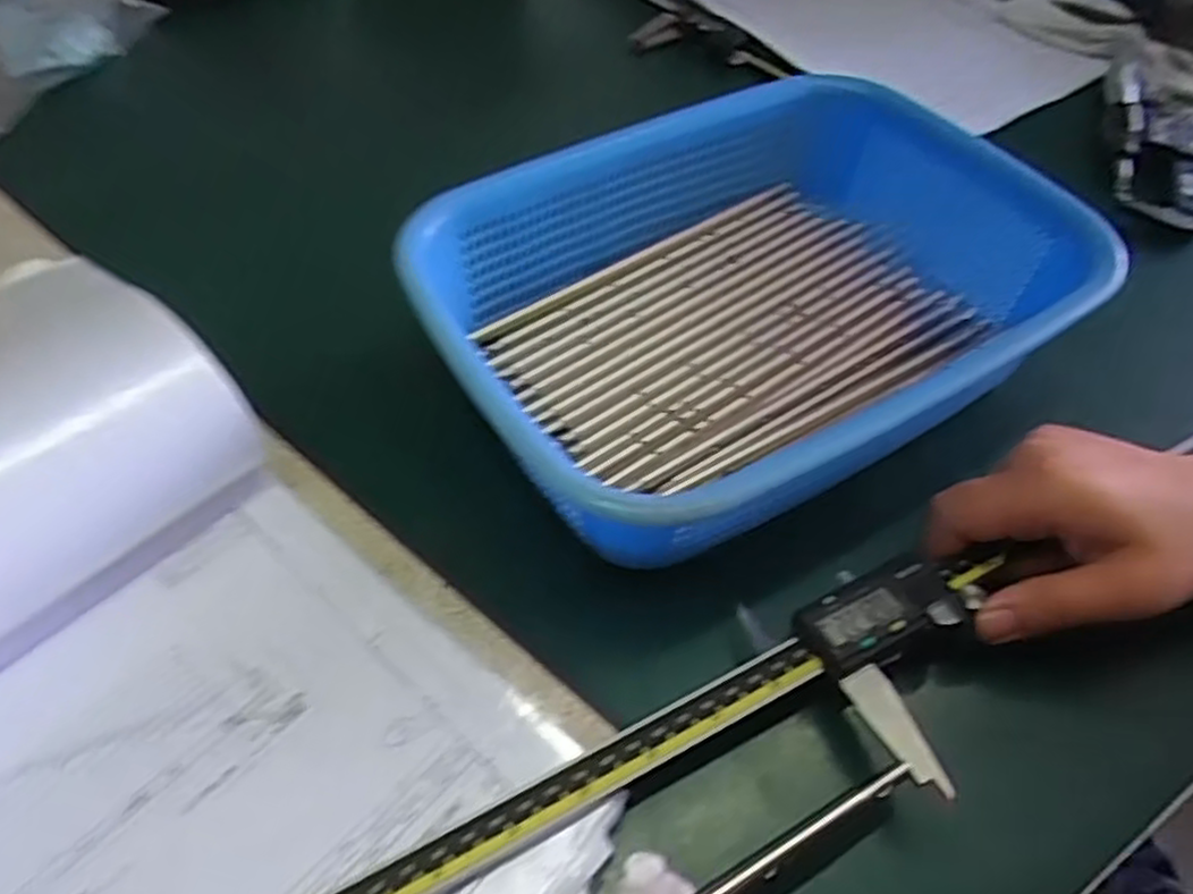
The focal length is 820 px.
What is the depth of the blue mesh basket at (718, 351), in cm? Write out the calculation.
Endpoints: (529, 481), (1064, 187)
Real size ≈ 28.3 cm
Apparent size = √((1064 − 529)² + (481 − 187)²) = 610 px
Distance = focal length × real size ÷ apparent size = 820 × 28.3 ÷ 610 = 38.0 cm
